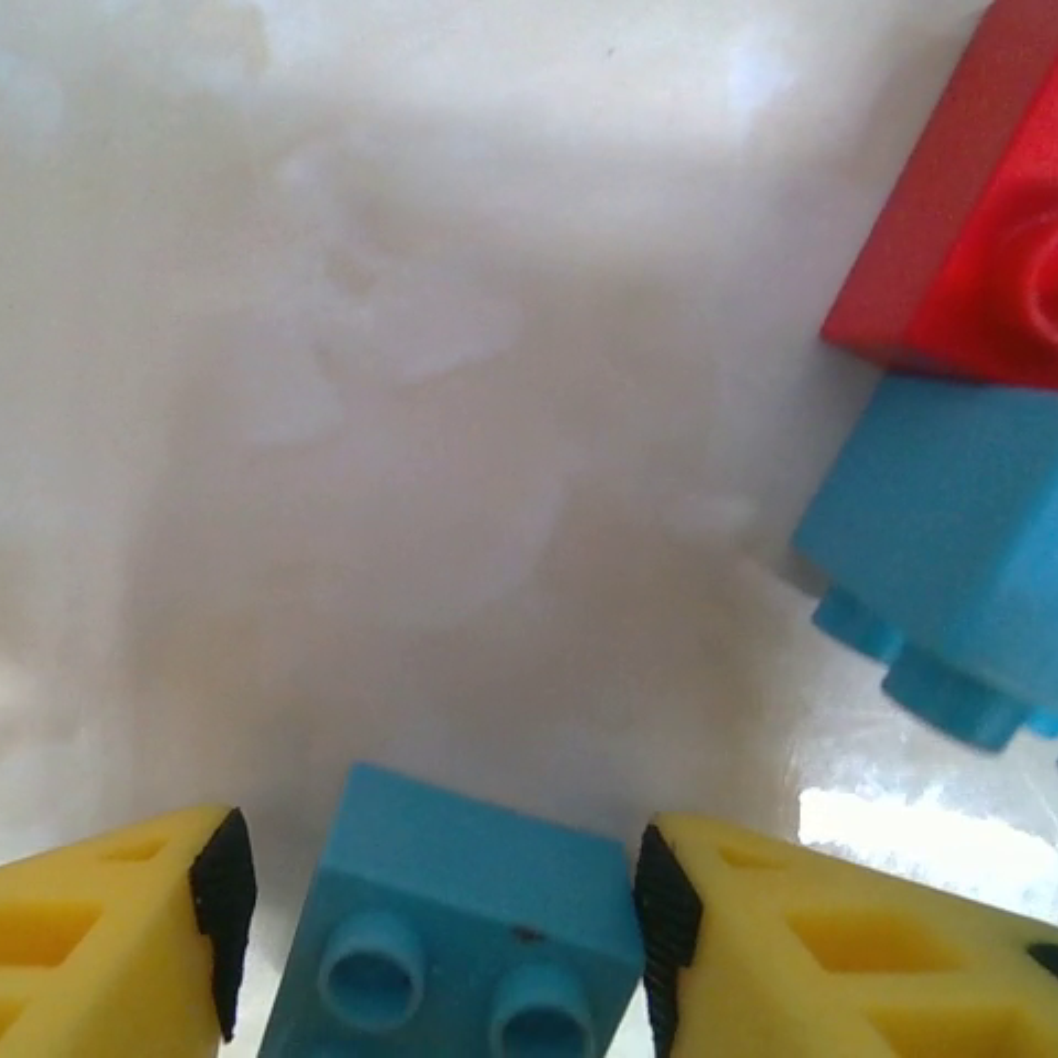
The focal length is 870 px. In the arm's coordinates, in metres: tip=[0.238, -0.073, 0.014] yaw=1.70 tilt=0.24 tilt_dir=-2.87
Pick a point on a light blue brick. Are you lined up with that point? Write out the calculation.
Light blue brick: at (461, 915)
Where the gripper would land: (442, 852)
Gap right in the picture ≈ 0.002 m
Gap up in the picture ≈ 0.003 m
Picture right, in the arm's axes = (cos(yaw), sin(yaw)) = (cos(1.70), sin(1.70)) = (-0.129, 0.992)
Picture up, in the arm's axes = (-sin(yaw), cos(yaw)) = (-0.992, -0.129)
Move = gap right * picture right + gap up * picture up = 0.002 * (-0.129, 0.992) + 0.003 * (-0.992, -0.129) = (-0.003, 0.002) m
Target = tip + move = (0.238, -0.073) + (-0.003, 0.002) = (0.235, -0.071) m
Length of the move = sqrt((-0.003)^2 + 0.002^2) = 0.004 m
Lined up (within 0.02 m)? 0.004 < 0.02, so yes
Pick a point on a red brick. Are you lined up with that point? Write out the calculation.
Red brick: at (1045, 243)
Where the gripper would land: (442, 852)
Gap right in the picture ≈ 0.043 m
Gap up in the picture ≈ 0.061 m
Picture right, in the arm's axes = (cos(yaw), sin(yaw)) = (cos(1.70), sin(1.70)) = (-0.129, 0.992)
Picture up, in the arm's axes = (-sin(yaw), cos(yaw)) = (-0.992, -0.129)
Move = gap right * picture right + gap up * picture up = 0.043 * (-0.129, 0.992) + 0.061 * (-0.992, -0.129) = (-0.066, 0.035) m
Target = tip + move = (0.238, -0.073) + (-0.066, 0.035) = (0.172, -0.038) m
Length of the move = sqrt((-0.066)^2 + 0.035^2) = 0.075 m
Lined up (within 0.02 m)? 0.075 >= 0.02, so no
